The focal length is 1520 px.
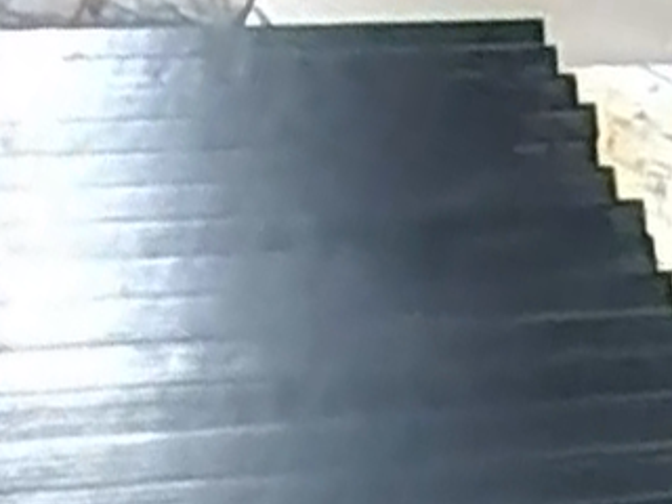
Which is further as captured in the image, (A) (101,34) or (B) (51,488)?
(A) (101,34)

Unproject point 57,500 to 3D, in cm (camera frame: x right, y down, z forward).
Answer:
(-7.8, 7.0, 42.6)

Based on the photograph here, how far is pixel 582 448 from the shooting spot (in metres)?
0.47

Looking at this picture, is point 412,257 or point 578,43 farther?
point 578,43

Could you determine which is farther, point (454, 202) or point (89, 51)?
point (89, 51)

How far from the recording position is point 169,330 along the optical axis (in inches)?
19.47

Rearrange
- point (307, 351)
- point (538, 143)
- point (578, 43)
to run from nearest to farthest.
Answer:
point (307, 351), point (538, 143), point (578, 43)

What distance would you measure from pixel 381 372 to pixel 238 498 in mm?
74

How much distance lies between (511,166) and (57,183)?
0.576ft

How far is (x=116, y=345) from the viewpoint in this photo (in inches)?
18.95

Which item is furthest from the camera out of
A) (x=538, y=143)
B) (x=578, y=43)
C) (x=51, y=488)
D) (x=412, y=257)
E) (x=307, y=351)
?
(x=578, y=43)

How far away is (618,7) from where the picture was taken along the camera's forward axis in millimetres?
767

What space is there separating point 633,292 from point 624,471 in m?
0.08

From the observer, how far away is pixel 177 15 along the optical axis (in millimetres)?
675

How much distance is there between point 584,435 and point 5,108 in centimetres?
28.2

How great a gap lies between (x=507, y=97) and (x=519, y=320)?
0.14m

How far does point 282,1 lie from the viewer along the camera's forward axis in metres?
0.83

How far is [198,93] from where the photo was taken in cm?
62.9

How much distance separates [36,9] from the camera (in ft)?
2.18

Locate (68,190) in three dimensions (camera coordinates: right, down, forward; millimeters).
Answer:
(-100, -23, 559)

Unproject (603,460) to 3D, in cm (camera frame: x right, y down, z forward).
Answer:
(8.0, 6.2, 46.2)

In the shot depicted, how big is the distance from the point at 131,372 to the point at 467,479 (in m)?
0.11

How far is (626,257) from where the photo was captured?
1.801ft
